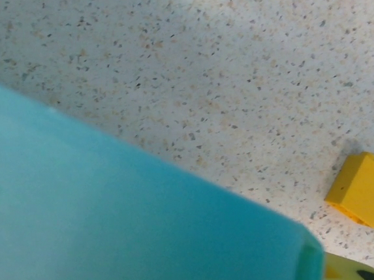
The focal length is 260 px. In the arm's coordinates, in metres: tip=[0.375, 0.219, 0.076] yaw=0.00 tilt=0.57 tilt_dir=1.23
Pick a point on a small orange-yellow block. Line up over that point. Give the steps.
Small orange-yellow block: pixel (362, 188)
Spot straight below the gripper: (174, 214)
Gap right in the image ≈ 0.120 m
Gap up in the image ≈ 0.013 m
Image right, in the arm's axes = (cos(yaw), sin(yaw)) = (cos(0.00), sin(0.00)) = (1.000, 0.000)
Image up, in the arm's axes = (-sin(yaw), cos(yaw)) = (0.000, 1.000)
Move = gap right × image right + gap up × image up = 0.120 × (1.000, 0.000) + 0.013 × (0.000, 1.000) = (0.120, 0.013) m
Goal = tip + move = (0.375, 0.219) + (0.120, 0.013) = (0.495, 0.232) m
Length of the move = √(0.120² + 0.013²) = 0.121 m
Lined up before moving (within 0.02 m)? 0.121 ≥ 0.02, so no
